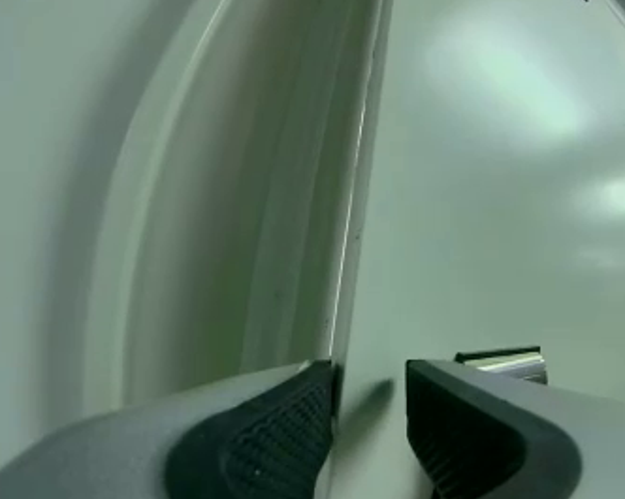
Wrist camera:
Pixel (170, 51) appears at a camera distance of 6 inches.
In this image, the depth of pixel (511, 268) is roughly 5 inches.
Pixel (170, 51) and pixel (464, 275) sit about 9 inches from each other.
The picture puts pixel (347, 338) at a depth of 4 inches.
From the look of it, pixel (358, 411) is 4 inches from the camera.
